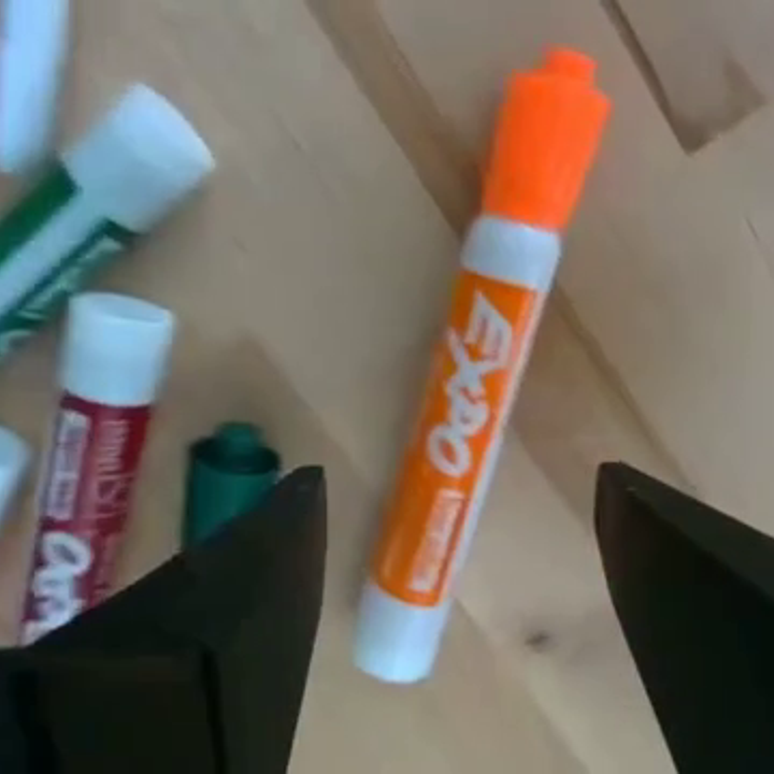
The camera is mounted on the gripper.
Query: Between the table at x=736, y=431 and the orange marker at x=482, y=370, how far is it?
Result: 6.0 cm
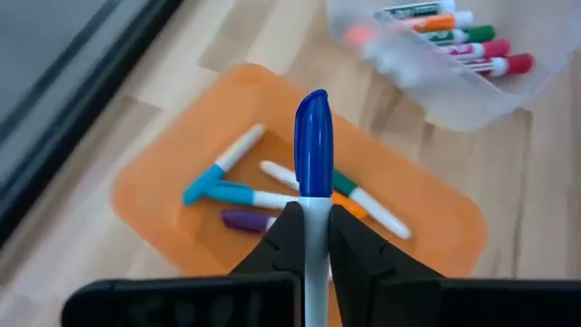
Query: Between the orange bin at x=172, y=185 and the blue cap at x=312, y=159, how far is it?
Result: 16.8 cm
